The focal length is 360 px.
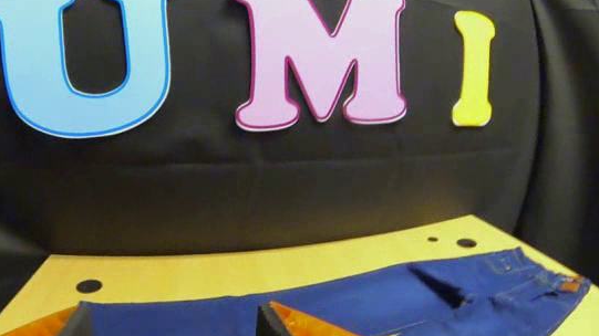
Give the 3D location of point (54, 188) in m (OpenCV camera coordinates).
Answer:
(-0.445, 0.051, 0.540)

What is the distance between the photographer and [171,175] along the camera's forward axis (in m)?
0.611

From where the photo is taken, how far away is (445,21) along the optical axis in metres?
0.698

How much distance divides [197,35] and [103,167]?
315 millimetres

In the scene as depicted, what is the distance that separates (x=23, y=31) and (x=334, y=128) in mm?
601

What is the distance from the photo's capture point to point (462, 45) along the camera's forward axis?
29.17 inches

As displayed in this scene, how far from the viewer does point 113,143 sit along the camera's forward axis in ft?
1.797

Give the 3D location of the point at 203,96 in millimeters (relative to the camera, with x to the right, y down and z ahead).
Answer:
(-160, -138, 573)

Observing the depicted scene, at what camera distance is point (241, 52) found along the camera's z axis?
570mm

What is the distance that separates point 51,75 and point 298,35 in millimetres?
429

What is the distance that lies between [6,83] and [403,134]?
0.789 meters

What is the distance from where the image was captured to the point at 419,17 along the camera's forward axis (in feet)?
2.195

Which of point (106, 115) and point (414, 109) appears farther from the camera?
point (414, 109)

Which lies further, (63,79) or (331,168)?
(331,168)

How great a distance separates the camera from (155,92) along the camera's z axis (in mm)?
525

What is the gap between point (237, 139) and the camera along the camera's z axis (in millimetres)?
630

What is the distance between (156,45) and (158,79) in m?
0.063

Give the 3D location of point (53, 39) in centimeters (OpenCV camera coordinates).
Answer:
(-37.6, -23.8, 42.7)

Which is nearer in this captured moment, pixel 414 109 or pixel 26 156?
pixel 26 156

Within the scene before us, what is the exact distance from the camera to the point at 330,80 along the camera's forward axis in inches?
24.90

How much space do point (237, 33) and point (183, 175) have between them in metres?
0.305
